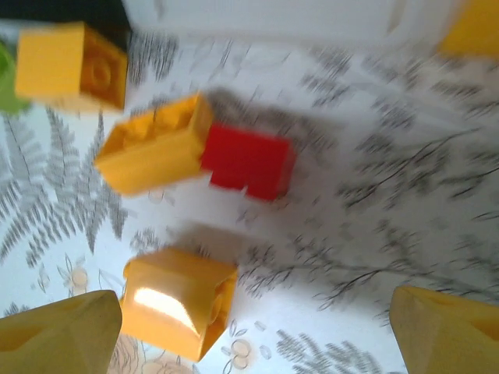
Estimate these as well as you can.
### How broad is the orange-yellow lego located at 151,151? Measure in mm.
49

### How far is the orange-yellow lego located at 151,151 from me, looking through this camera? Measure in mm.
122

